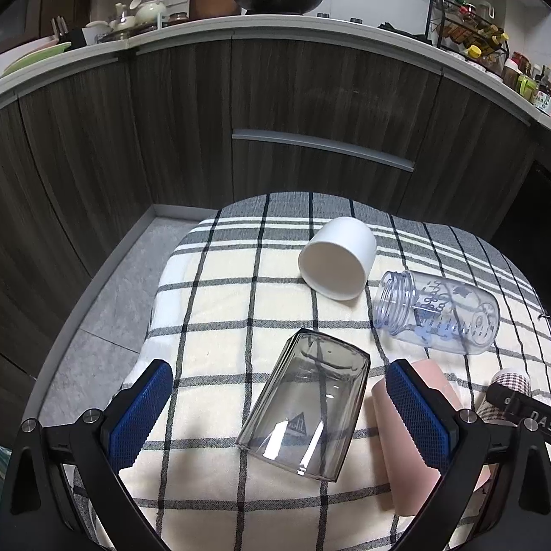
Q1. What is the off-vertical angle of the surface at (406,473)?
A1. 18 deg

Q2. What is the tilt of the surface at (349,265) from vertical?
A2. 2 deg

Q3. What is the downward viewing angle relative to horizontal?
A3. 48 deg

